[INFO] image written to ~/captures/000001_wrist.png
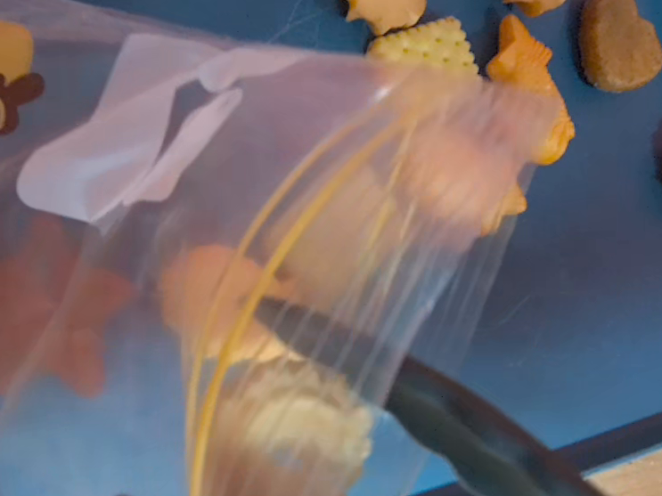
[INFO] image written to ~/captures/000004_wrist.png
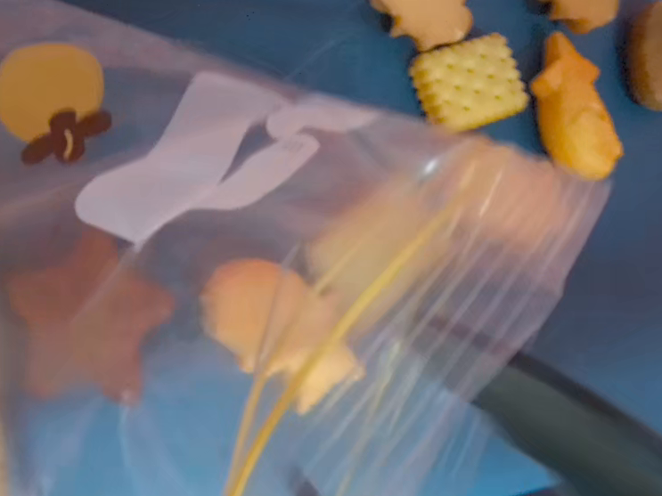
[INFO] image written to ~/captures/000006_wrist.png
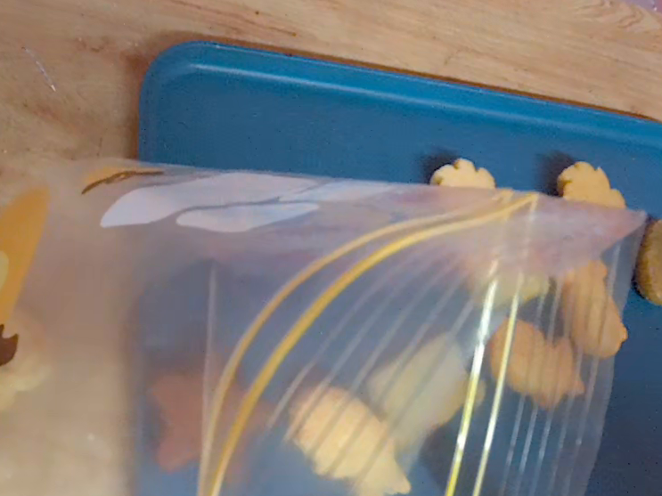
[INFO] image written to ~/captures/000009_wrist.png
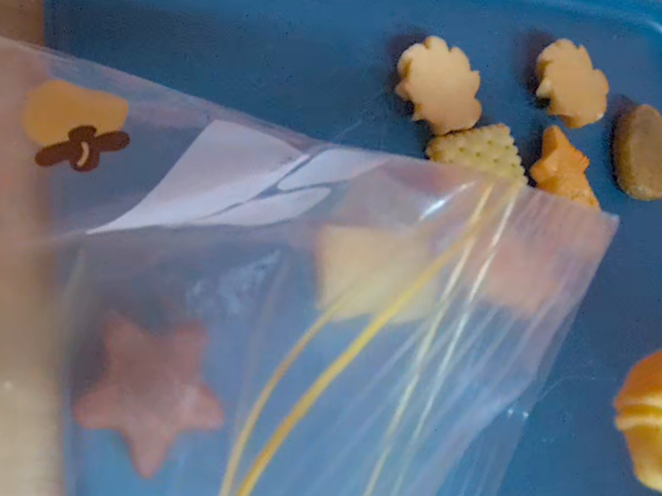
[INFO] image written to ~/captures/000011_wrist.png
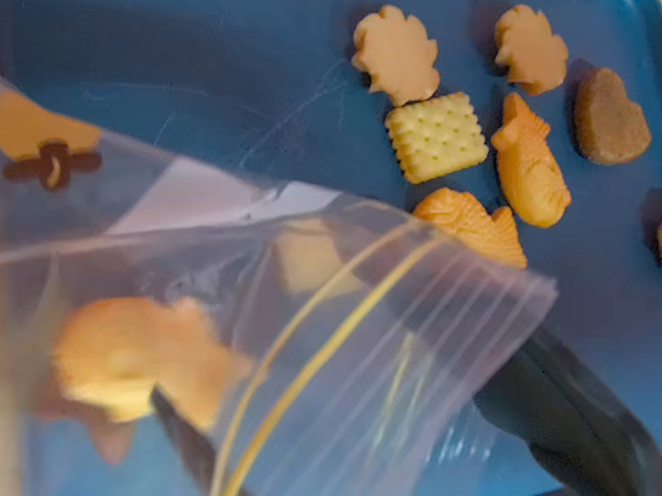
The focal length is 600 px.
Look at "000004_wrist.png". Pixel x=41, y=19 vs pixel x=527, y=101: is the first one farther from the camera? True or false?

false

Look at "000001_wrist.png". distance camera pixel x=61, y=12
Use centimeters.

19.7

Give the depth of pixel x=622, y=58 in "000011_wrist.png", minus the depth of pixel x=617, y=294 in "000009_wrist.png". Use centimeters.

5.9

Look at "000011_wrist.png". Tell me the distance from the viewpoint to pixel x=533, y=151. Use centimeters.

31.8

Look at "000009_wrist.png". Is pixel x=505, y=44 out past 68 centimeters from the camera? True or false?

false

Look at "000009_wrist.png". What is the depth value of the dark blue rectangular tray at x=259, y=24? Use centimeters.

26.8

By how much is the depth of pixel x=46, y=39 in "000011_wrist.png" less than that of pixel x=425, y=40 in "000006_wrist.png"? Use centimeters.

17.9

